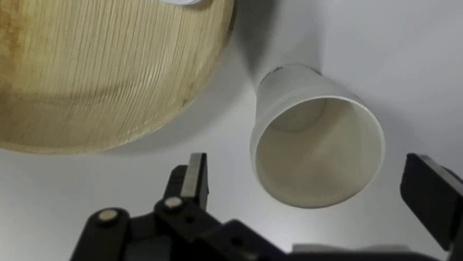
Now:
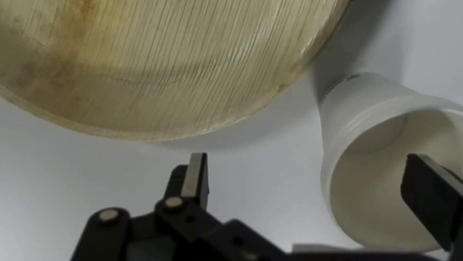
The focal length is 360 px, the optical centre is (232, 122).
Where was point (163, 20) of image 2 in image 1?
[82, 52]
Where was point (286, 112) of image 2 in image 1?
[201, 116]
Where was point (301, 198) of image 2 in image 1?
[224, 184]
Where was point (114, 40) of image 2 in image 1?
[42, 71]
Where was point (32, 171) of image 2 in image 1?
out of view
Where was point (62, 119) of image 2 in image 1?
[3, 142]
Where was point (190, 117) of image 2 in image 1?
[113, 131]
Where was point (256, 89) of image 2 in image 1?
[165, 105]
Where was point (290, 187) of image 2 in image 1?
[214, 177]
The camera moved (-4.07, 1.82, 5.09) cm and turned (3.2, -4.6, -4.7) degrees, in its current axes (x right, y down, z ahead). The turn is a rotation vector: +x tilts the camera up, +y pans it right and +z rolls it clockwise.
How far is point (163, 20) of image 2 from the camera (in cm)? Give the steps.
Match in image 1: (82, 52)
Lens distortion: small
With the camera's turn undone = (82, 52) rotated by (-3.2, 4.6, 4.7) degrees = (121, 64)
Shift in y = 64 - 20 = 44 px
Pixels from centre = 64 - 122 = -58 px
Depth = (focal length * move down - pixels from centre * move ahead) / shift = (360 * 1.82 - (-58) * 5.09) / 44 = (655.2 - (-295.22)) / 44 = 950.42 / 44 = 21.6 cm
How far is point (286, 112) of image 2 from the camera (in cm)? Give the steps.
Match in image 1: (201, 116)
Lens distortion: small
With the camera's turn undone = (201, 116) rotated by (-3.2, 4.6, 4.7) degrees = (230, 135)
Shift in x = 230 - 286 = -56 px
Pixels from centre = 230 - 232 = -2 px
Depth = (focal length * move right - pixels from centre * move ahead) / shift = (360 * (-4.07) - (-2) * 5.09) / (-56) = (-1465.2 - (-10.18)) / (-56) = -1455.02 / (-56) = 26.0 cm
